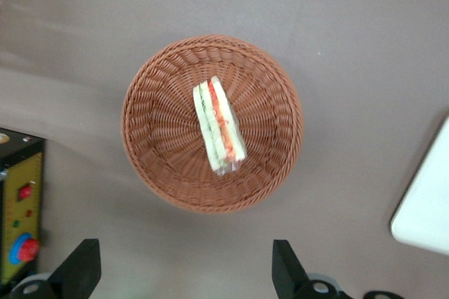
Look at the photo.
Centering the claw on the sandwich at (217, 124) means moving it 0.9 in to the right and 1.7 in up.
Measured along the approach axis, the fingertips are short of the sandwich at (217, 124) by 10.9 in.
